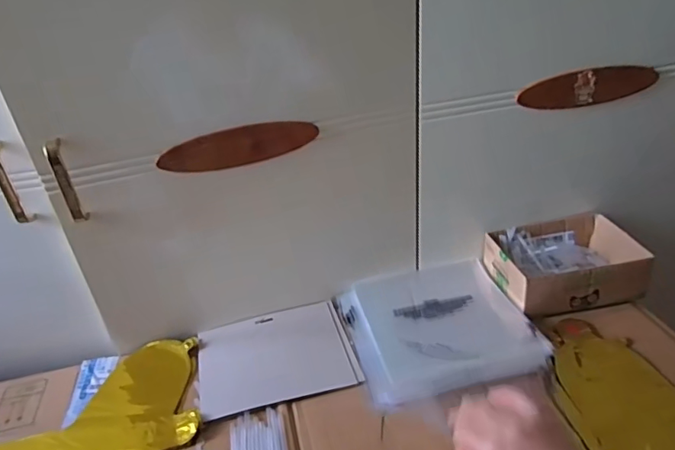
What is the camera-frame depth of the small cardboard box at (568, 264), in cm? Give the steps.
Edges: (494, 283), (651, 252)
True size across the view ≈ 22.9 cm
Apparent size = √((651 − 494)² + (283 − 252)²) = 160 px
Focal length ≈ 520 px
Distance = focal length × true size / apparent size = 520 × 22.9 / 160 = 74.4 cm
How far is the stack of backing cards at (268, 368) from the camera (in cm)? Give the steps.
Edges: (198, 378), (347, 340)
True size across the view ≈ 20.7 cm
Apparent size = √((347 − 198)² + (378 − 340)²) = 154 px
Distance = focal length × true size / apparent size = 520 × 20.7 / 154 = 69.9 cm
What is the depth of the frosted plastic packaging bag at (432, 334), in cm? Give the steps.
Edges: (367, 385), (547, 339)
True size across the view ≈ 25.3 cm
Apparent size = √((547 − 367)² + (385 − 339)²) = 186 px
Distance = focal length × true size / apparent size = 520 × 25.3 / 186 = 70.7 cm
